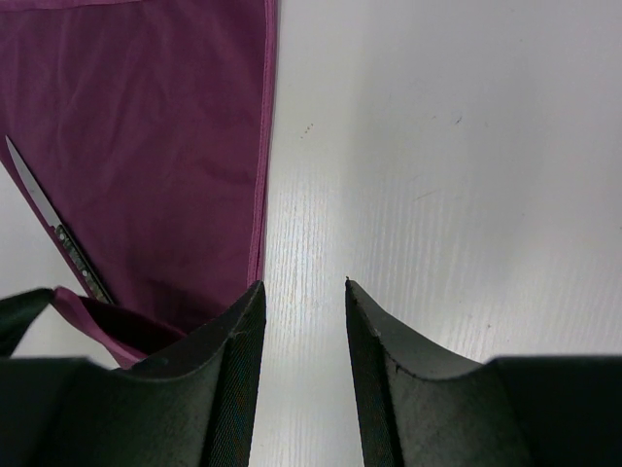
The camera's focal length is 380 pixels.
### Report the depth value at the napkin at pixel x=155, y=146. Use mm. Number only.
336

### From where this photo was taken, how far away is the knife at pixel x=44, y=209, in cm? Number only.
40.1

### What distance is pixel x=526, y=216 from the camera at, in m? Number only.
0.240

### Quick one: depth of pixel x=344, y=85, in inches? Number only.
10.6

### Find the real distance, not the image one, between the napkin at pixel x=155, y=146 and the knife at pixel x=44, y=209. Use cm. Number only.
16.8

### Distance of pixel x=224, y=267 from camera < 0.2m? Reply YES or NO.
NO.

